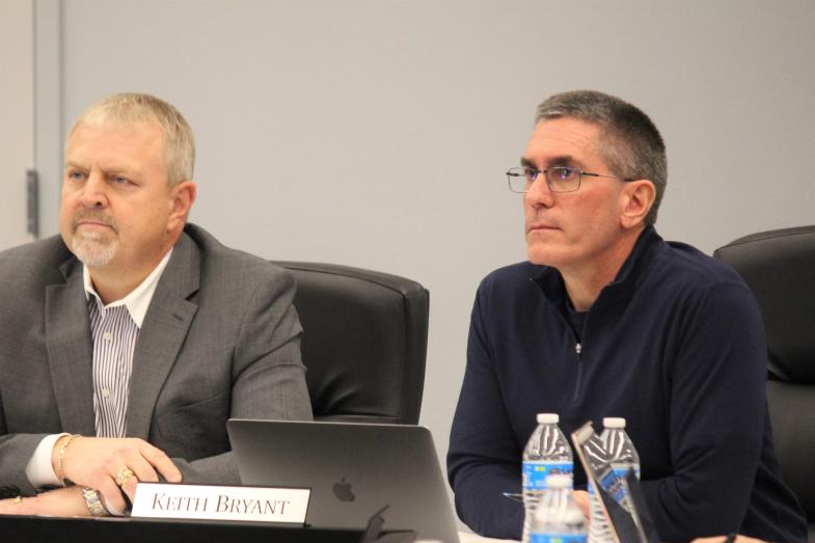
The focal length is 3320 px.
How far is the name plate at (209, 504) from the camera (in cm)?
423.0
